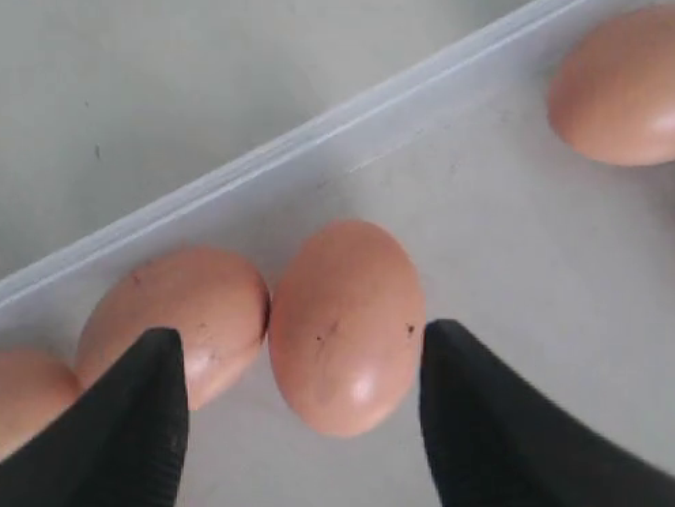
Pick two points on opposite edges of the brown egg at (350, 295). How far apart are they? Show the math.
Real size ≈ 5.7 cm
Endpoints: (330, 435), (362, 221)
Size in pixels = √((362 - 330)² + (435 - 221)²) = 216 px
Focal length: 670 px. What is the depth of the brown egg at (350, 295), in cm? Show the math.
Depth = focal length · real size / size in pixels = 670 · 5.7 / 216 = 17.7 cm
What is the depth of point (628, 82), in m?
0.175
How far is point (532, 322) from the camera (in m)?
0.209
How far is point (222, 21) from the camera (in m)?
0.234
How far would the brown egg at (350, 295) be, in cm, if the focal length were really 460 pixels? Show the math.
Depth = focal length · real size / size in pixels = 460 · 5.7 / 216 = 12.1 cm
